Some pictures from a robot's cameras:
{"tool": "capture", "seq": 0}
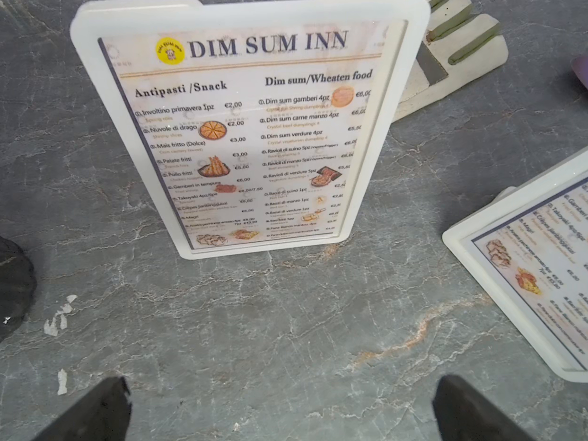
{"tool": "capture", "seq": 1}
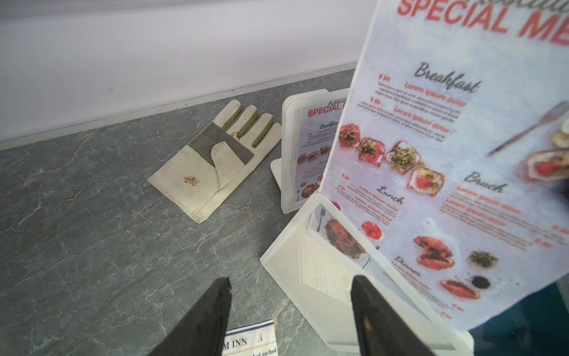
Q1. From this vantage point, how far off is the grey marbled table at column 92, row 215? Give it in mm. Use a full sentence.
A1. From the viewpoint of this photo, the grey marbled table at column 92, row 215 is 335 mm away.

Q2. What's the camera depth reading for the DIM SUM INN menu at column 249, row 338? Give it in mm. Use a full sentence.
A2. From the lens, the DIM SUM INN menu at column 249, row 338 is about 299 mm away.

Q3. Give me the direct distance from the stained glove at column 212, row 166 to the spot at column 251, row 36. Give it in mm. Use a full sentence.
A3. The Euclidean distance from the stained glove at column 212, row 166 to the spot at column 251, row 36 measures 273 mm.

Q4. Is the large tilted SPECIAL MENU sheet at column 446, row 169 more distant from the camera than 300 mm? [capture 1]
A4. no

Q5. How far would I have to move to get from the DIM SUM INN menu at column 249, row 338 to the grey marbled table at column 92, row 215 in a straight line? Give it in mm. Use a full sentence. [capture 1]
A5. Going straight from the DIM SUM INN menu at column 249, row 338 to the grey marbled table at column 92, row 215 covers 320 mm.

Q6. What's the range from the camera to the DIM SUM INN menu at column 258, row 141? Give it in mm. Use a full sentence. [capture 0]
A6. Seen from the camera, the DIM SUM INN menu at column 258, row 141 lies at a depth of 203 mm.

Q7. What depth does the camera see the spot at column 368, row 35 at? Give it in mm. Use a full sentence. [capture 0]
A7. The spot at column 368, row 35 appears at a camera distance of 161 mm.

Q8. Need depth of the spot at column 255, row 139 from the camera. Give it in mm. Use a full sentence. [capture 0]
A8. The distance between the camera and the spot at column 255, row 139 comes out to 202 mm.

